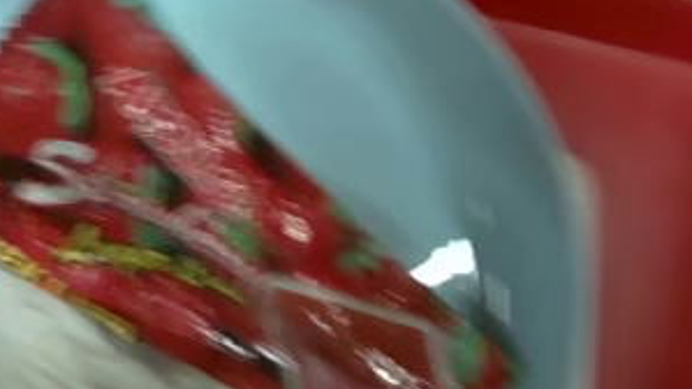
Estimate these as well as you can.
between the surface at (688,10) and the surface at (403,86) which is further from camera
The surface at (688,10)
